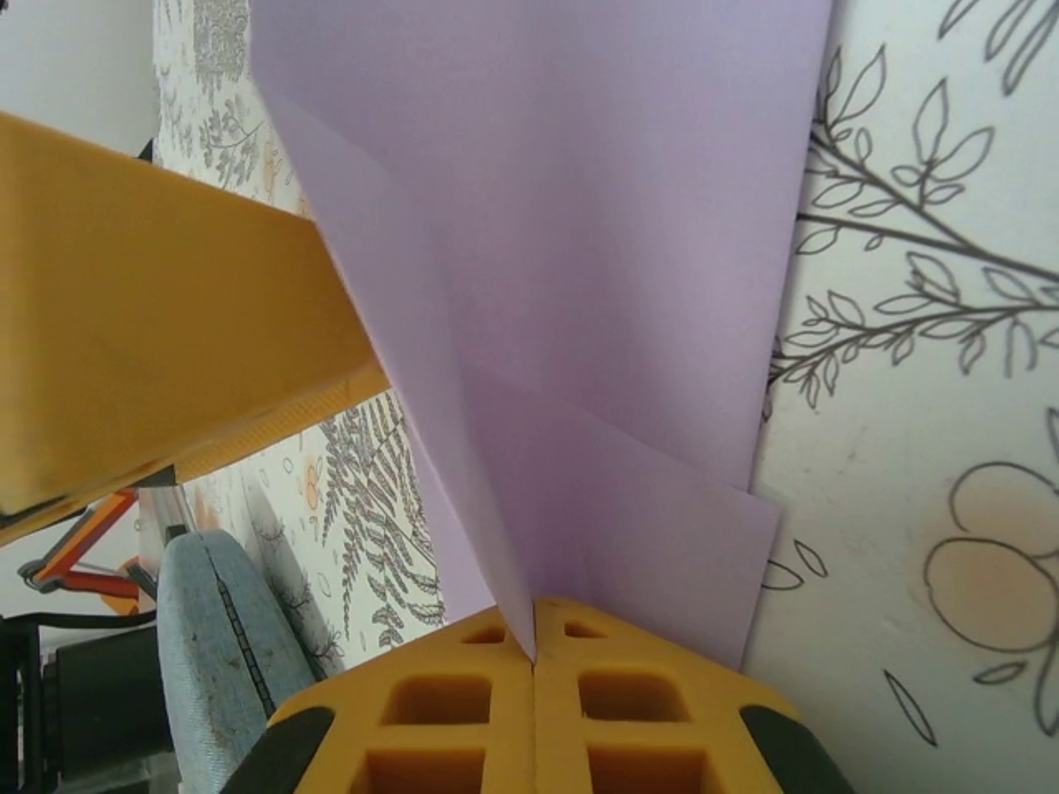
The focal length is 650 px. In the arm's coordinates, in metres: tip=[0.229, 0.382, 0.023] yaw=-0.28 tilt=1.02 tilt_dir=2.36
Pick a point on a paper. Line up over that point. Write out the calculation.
Paper: pixel (550, 186)
Going straight down, the gripper lands at: (584, 618)
Gap right in the picture ~ 0.007 m, after correcting for the viewing angle (in raw pixels, the point is left of the landing spot)
Gap up in the picture ~ 0.061 m
Picture right, in the arm's axes = (cos(yaw), sin(yaw)) = (cos(-0.28), sin(-0.28)) = (0.961, -0.276)
Picture up, in the arm's axes = (-sin(yaw), cos(yaw)) = (0.276, 0.961)
Move = gap right * picture right + gap up * picture up = 0.007 * (0.961, -0.276) + 0.061 * (0.276, 0.961) = (0.024, 0.057) m
Target = tip + move = (0.229, 0.382) + (0.024, 0.057) = (0.253, 0.439) m
Length of the move = sqrt(0.024**2 + 0.057**2) = 0.062 m
Lined up before moving (within 0.02 m)? 0.062 >= 0.02, so no
